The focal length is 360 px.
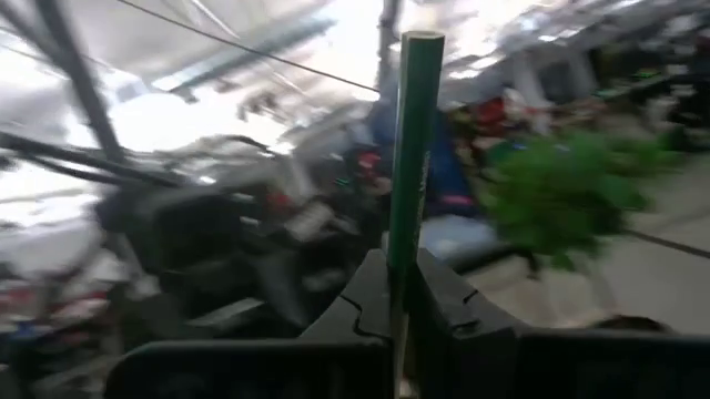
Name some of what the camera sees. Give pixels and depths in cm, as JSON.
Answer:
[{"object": "green pencil", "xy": [416, 145], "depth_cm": 7.1}]

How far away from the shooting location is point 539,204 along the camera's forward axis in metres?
0.447

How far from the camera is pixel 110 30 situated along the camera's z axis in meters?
2.953

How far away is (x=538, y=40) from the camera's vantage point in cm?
430.0

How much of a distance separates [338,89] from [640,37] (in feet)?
11.521

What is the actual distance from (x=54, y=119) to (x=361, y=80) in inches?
111.79

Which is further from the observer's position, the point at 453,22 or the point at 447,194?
the point at 453,22

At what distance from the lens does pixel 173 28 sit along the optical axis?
3133 millimetres

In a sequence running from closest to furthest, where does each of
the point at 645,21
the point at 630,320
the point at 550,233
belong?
the point at 550,233
the point at 630,320
the point at 645,21

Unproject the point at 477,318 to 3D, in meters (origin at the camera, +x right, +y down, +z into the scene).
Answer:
(0.022, 0.021, 0.064)

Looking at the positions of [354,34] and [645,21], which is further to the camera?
[645,21]

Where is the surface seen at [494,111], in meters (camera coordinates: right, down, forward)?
(1.699, -1.106, 4.395)

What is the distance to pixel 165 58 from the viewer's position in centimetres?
329.3

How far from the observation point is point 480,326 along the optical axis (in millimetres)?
62

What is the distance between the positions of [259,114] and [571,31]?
12.487 ft

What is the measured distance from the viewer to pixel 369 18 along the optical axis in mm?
3590

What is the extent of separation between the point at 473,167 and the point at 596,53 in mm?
4634

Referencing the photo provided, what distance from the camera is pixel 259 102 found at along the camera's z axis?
12.121ft
